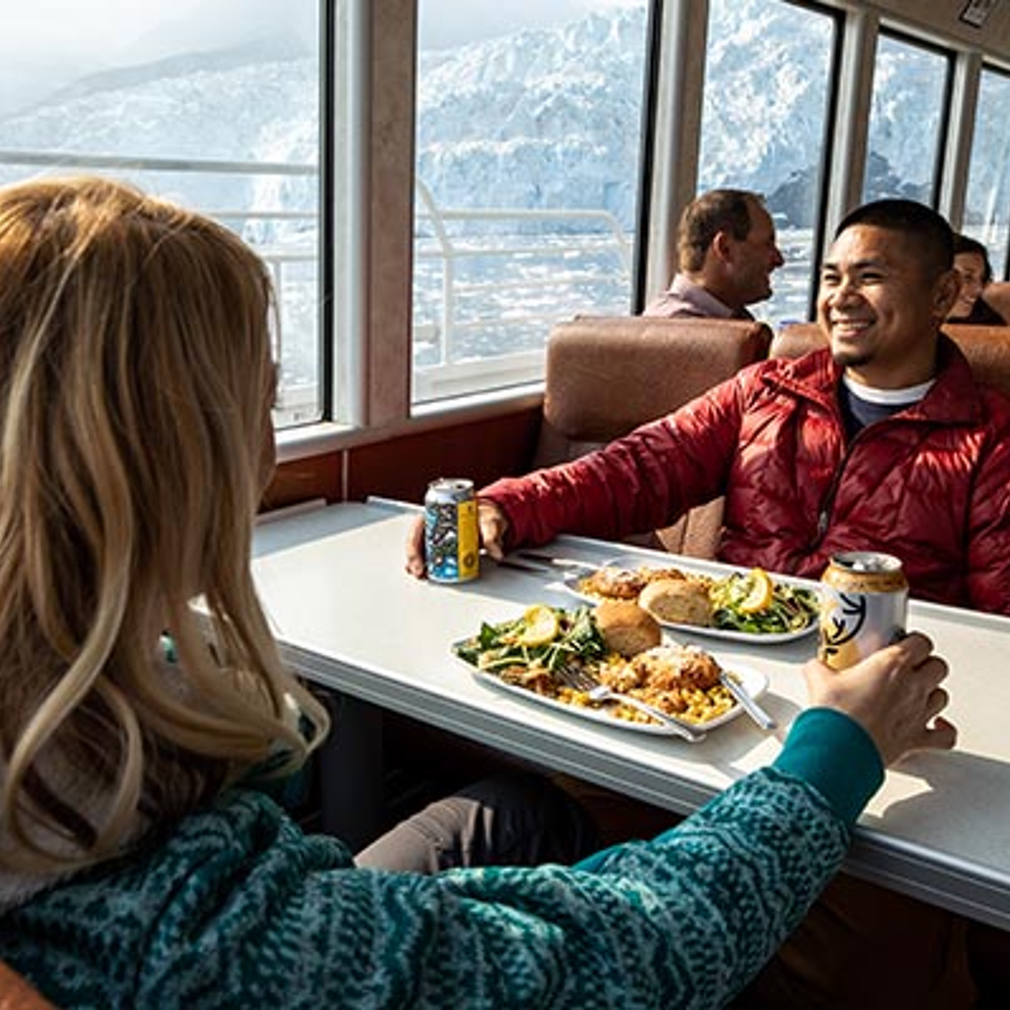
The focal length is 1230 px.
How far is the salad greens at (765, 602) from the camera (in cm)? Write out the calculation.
Edges: (713, 602), (817, 602)
True size ≈ 13.4 cm
Size in the image = 817 - 713 = 104 px
Depth = focal length × true size / size in the image = 1230 × 13.4 / 104 = 158.5 cm
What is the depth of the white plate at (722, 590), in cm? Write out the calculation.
Edges: (562, 585), (817, 611)
True size ≈ 33.7 cm
Size in the image = √((817 - 562)² + (611 - 585)²) = 256 px
Depth = focal length × true size / size in the image = 1230 × 33.7 / 256 = 161.9 cm
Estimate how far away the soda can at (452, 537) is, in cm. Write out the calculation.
Edges: (450, 478), (454, 584)
True size ≈ 15.4 cm
Size in the image = √((454 - 450)² + (584 - 478)²) = 106 px
Depth = focal length × true size / size in the image = 1230 × 15.4 / 106 = 178.7 cm
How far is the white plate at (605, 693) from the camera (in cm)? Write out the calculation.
Edges: (452, 654), (765, 711)
True size ≈ 33.9 cm
Size in the image = √((765 - 452)² + (711 - 654)²) = 318 px
Depth = focal length × true size / size in the image = 1230 × 33.9 / 318 = 131.1 cm
